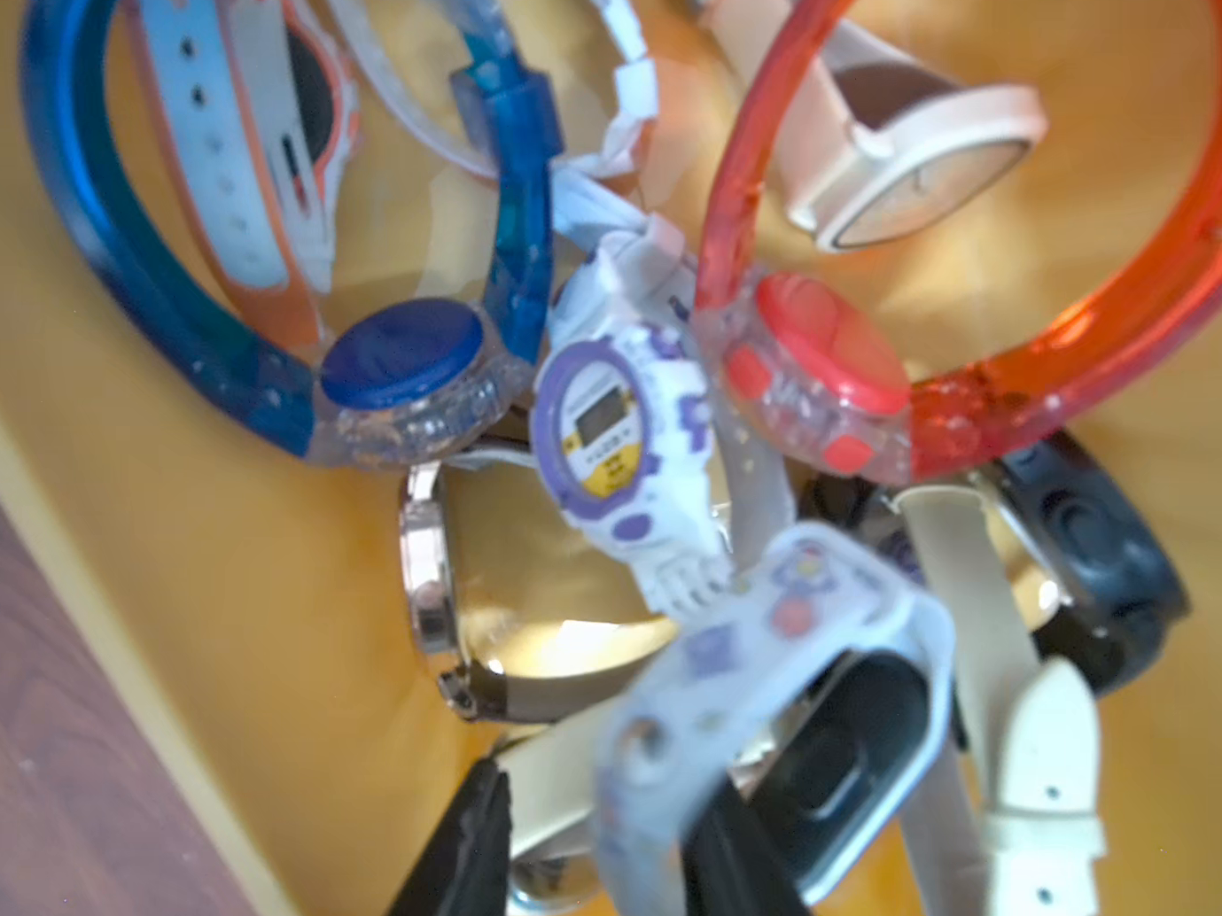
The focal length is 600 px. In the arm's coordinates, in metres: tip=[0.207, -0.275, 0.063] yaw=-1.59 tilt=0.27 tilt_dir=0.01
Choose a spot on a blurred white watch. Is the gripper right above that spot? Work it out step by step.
Blurred white watch: at (765, 670)
Going straight down, the gripper lands at: (603, 762)
Gap right in the image ≈ 0.019 m
Gap up in the image ≈ 0.027 m
Image right, in the arm's axes = (cos(yaw), sin(yaw)) = (cos(-1.59), sin(-1.59)) = (-0.019, -1.000)
Image up, in the arm's axes = (-sin(yaw), cos(yaw)) = (1.000, -0.019)
Move = gap right × image right + gap up × image up = 0.019 × (-0.019, -1.000) + 0.027 × (1.000, -0.019) = (0.027, -0.020) m
New position = tip + move = (0.207, -0.275) + (0.027, -0.020) = (0.234, -0.295) m
Length of the move = √(0.027² + (-0.020)²) = 0.034 m
Lined up (within 0.02 m)? 0.034 ≥ 0.02, so no
